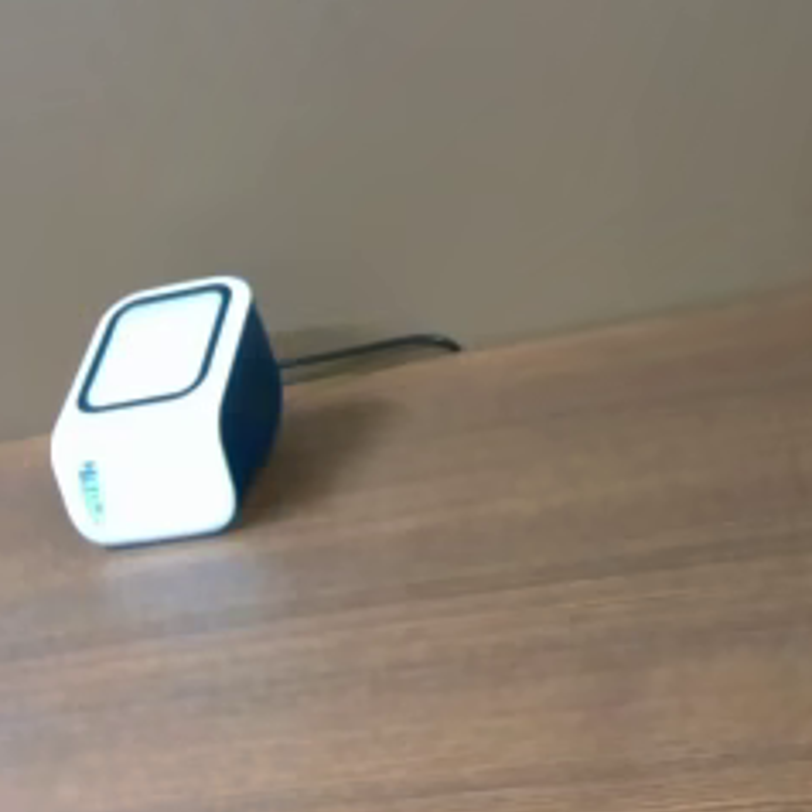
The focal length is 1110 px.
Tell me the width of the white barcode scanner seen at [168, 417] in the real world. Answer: Something like 0.111 m.
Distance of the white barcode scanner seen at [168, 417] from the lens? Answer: 0.511 m from the camera.
